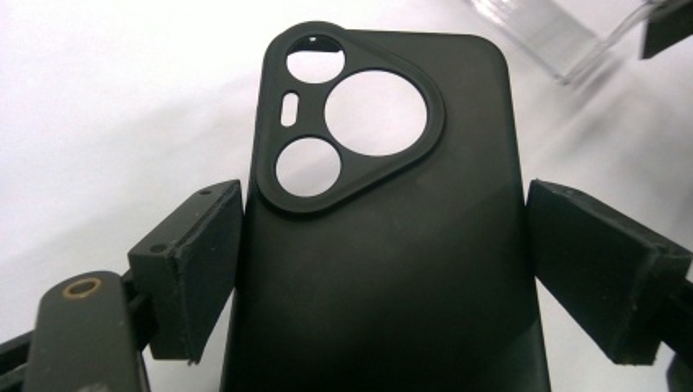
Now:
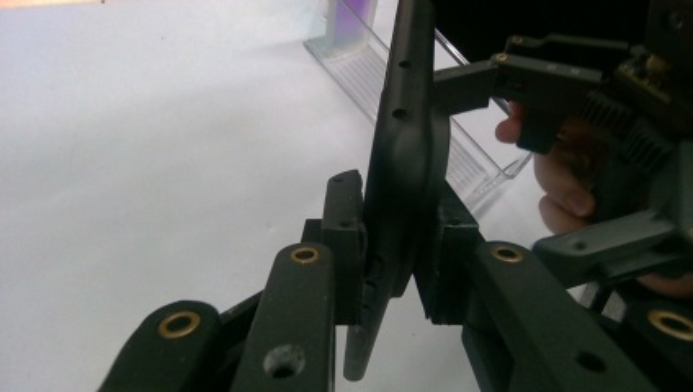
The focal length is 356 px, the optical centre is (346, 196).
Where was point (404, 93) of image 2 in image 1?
moved
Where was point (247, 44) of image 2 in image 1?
out of view
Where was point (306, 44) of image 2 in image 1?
out of view
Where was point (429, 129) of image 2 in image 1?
moved
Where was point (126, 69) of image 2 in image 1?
out of view
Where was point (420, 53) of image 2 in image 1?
moved
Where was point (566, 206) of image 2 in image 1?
out of view
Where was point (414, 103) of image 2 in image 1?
moved
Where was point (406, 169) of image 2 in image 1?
moved
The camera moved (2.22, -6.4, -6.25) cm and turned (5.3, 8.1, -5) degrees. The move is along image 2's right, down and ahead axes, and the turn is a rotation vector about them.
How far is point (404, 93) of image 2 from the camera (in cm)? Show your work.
In image 1: it moved, so can't triangulate
Depth by eye ≈ 8.4 cm
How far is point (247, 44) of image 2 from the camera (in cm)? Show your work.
In image 1: out of view, so can't triangulate
Depth by eye ≈ 35.5 cm
